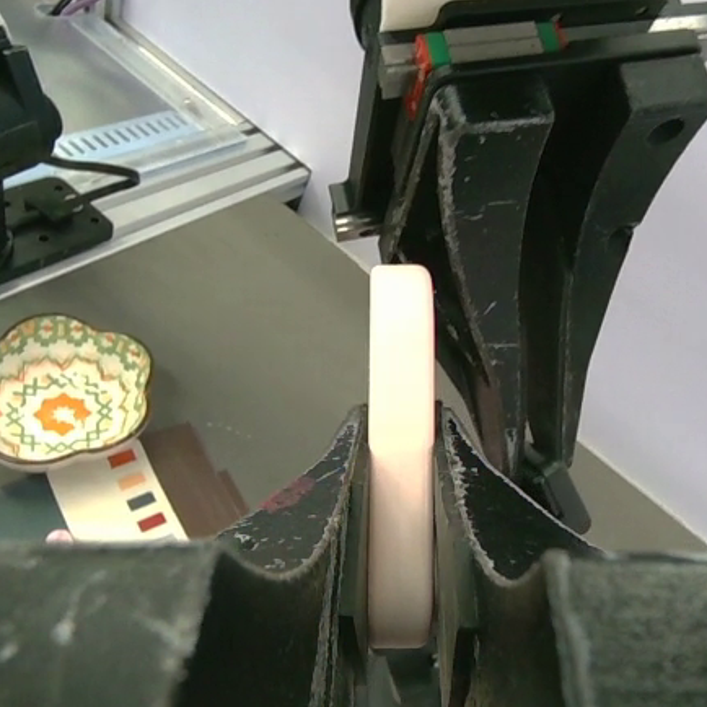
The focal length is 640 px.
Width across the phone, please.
Approximately 0.4 inches.
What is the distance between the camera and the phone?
4.5 inches or so.
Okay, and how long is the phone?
Around 2.7 inches, longest side.
